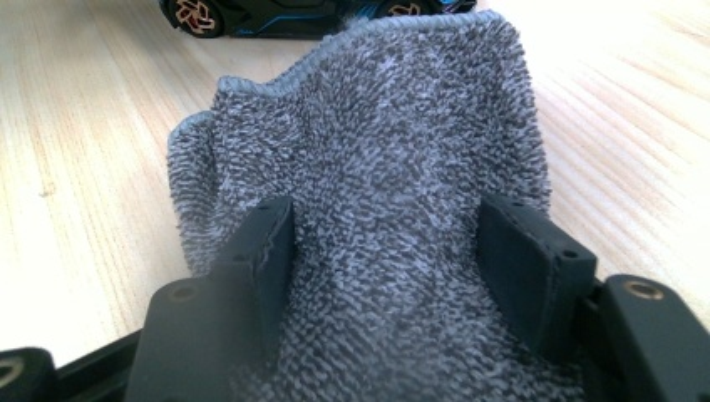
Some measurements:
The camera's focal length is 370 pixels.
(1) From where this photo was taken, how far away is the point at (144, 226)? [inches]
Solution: About 4.8 in
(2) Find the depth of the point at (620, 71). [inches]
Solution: About 5.9 in
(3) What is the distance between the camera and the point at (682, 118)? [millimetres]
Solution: About 137 mm
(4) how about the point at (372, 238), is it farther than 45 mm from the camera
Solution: Yep
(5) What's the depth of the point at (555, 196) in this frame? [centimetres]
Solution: About 12.3 cm
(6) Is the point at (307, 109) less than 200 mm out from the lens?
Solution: Yep
